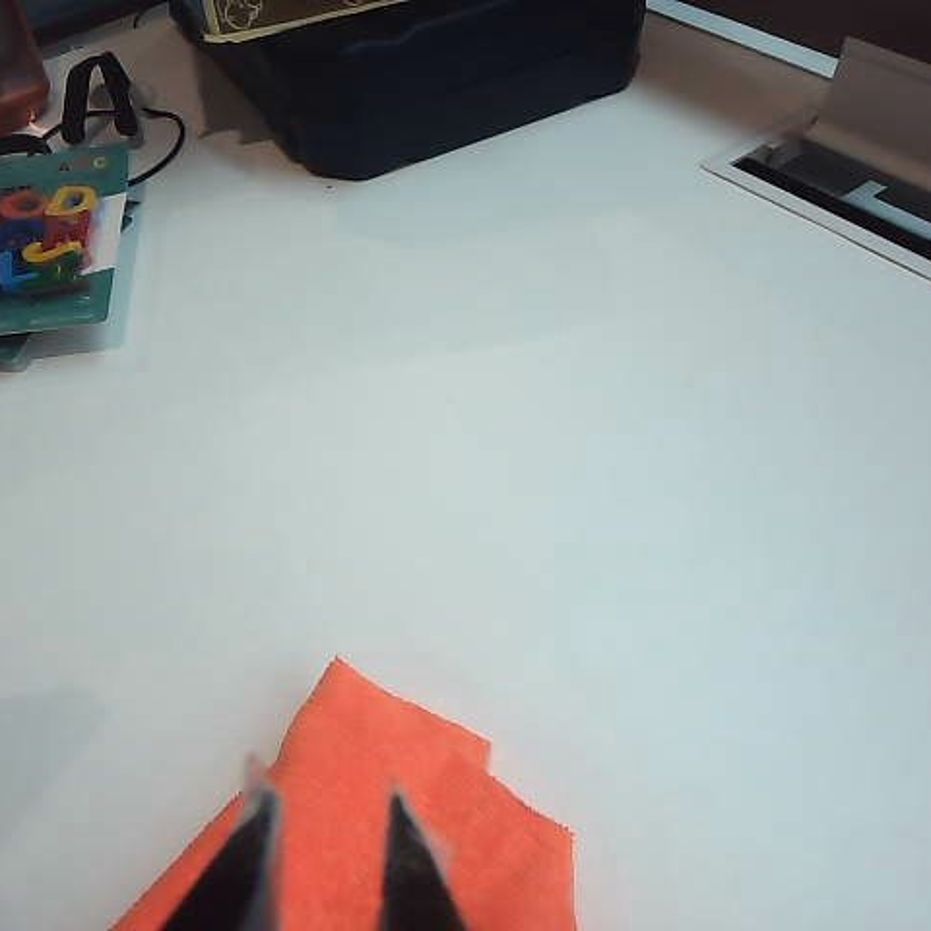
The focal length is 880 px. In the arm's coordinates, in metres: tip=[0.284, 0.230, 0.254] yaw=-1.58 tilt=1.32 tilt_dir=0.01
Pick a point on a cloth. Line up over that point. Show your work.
Cloth: pixel (359, 726)
Spot straight below the gripper: below the image
Error right in the image ≈ -0.023 m
Error up in the image ≈ 0.111 m
Image right, in the arm's axes = (cos(yaw), sin(yaw)) = (cos(-1.58), sin(-1.58)) = (-0.009, -1.000)
Image up, in the arm's axes = (-sin(yaw), cos(yaw)) = (1.000, -0.009)
Move = error right · image right + error up · image up = -0.023 · (-0.009, -1.000) + 0.111 · (1.000, -0.009) = (0.111, 0.022) m
Target = tip + move = (0.284, 0.230) + (0.111, 0.022) = (0.395, 0.252) m
Length of the move = √(0.111² + 0.022²) = 0.113 m
Already lined up (within 0.02 m)? 0.113 ≥ 0.02, so no
